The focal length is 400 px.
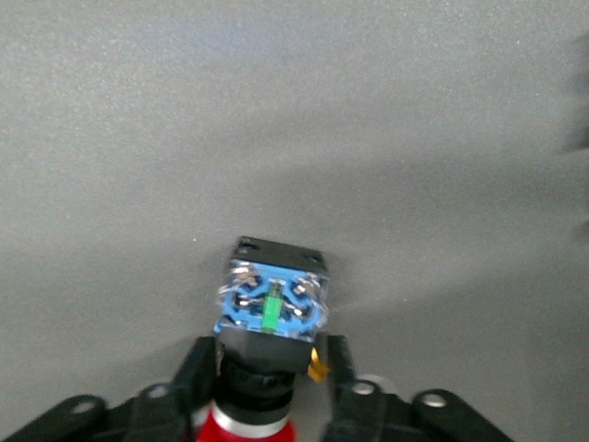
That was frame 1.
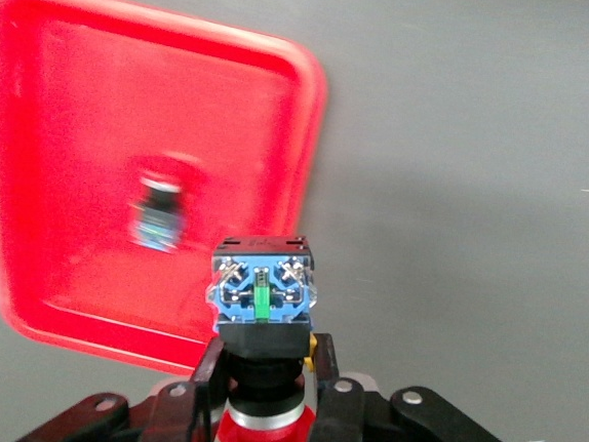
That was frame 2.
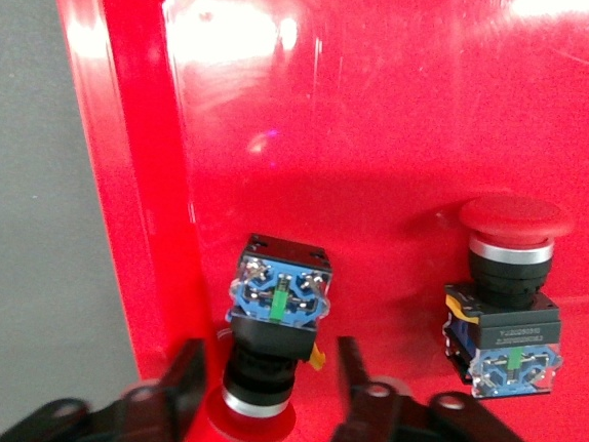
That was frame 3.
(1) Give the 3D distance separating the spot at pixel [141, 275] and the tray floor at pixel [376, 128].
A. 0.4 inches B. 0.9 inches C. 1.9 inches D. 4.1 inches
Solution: D
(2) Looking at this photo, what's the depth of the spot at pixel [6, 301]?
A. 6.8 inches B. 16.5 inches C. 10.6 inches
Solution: A
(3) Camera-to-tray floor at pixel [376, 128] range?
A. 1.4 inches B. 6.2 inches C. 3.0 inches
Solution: B
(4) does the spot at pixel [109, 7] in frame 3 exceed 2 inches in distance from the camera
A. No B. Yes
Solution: B
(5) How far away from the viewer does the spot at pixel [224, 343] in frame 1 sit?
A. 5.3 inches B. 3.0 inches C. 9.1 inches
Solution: A
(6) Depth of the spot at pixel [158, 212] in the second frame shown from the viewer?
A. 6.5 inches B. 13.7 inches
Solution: B
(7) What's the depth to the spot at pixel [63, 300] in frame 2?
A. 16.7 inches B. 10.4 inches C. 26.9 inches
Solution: A
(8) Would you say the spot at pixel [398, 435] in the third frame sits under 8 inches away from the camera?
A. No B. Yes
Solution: B
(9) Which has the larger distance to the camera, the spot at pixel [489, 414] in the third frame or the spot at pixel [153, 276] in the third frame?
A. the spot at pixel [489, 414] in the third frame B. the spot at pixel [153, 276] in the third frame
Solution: B
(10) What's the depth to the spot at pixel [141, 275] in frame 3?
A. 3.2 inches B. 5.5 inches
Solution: B
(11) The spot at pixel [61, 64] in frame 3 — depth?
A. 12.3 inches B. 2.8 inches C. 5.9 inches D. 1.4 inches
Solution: C
